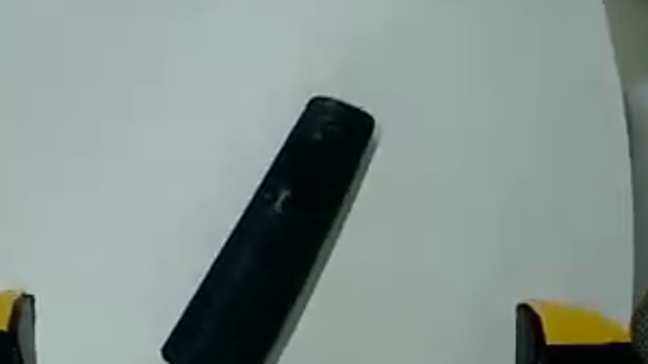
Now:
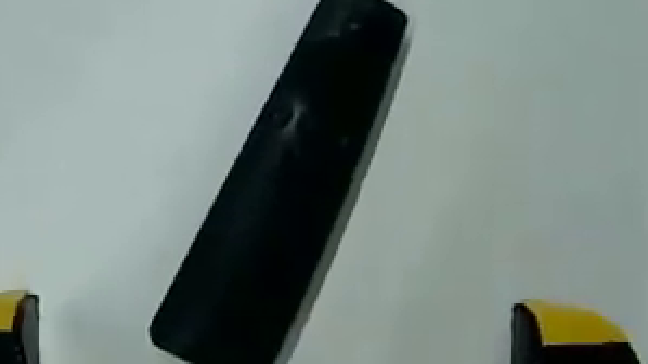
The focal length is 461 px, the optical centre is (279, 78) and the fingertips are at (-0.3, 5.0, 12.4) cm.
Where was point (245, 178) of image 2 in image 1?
[242, 239]
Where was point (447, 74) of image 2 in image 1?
[409, 165]
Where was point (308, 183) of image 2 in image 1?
[290, 246]
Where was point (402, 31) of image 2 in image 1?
[370, 132]
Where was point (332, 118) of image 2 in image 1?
[308, 203]
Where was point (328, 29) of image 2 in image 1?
[311, 131]
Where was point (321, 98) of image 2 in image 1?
[301, 187]
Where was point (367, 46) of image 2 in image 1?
[340, 146]
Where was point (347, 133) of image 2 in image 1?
[322, 211]
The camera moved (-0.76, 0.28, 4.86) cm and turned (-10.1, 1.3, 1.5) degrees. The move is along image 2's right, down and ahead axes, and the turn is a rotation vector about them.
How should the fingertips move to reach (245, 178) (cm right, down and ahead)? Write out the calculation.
Same point in image 1: (242, 239)
Lens distortion: too large to triangulate
Depth: about 14.5 cm
Right of the camera = (x - centre x) * depth / focal length = (245 - 279) * 14.5 / 461 = -1.1 cm
Down from the camera = (y - centre y) * depth / focal length = (178 - 78) * 14.5 / 461 = 3.1 cm
From the fingertips = (right, down, depth) - fingertips = (-1.1, 3.1, 14.5) - (-0.3, 5.0, 12.4) = (-0.8, -1.9, 2.1) cm
Between the fingers? no
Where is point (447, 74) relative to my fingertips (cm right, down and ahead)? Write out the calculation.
Same point in image 1: (409, 165)
Lens distortion: small
Without the rotation = (409, 165) rotated by (10.1, -1.3, -1.5) degrees = (397, 79)
Shift in x = 397 - 447 = -50 px
Pixels from centre = 397 - 279 = 118 px
Depth = (focal length * move right - pixels from centre * move ahead) / shift = (461 * (-0.76) - 118 * 4.86) / (-50) = (-350.36 - 573.48) / (-50) = -923.84 / (-50) = 18.5 cm
Right of the camera: about 7.1 cm
Down from the camera: about -0.2 cm
From the fingertips = (right, down, depth) - fingertips = (7.1, -0.2, 18.5) - (-0.3, 5.0, 12.4) = (7.4, -5.2, 6.1) cm
Between the fingers? no
